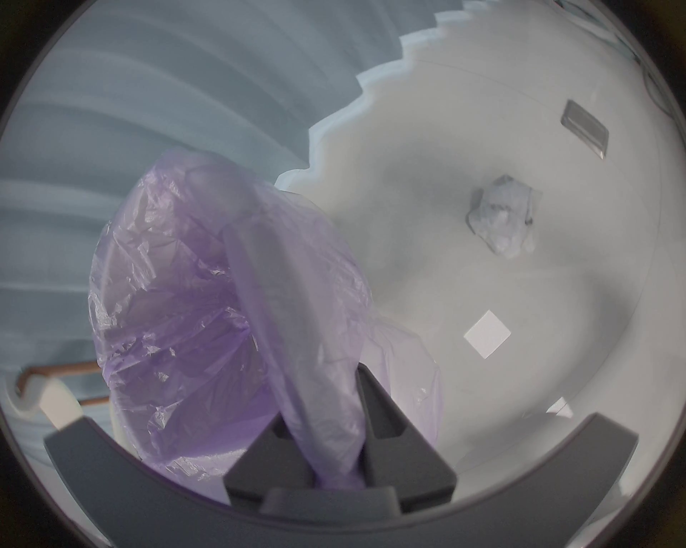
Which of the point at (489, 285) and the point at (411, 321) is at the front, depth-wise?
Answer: the point at (489, 285)
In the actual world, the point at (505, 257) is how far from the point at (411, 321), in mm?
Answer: 195mm
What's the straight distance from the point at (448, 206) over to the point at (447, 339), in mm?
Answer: 229mm
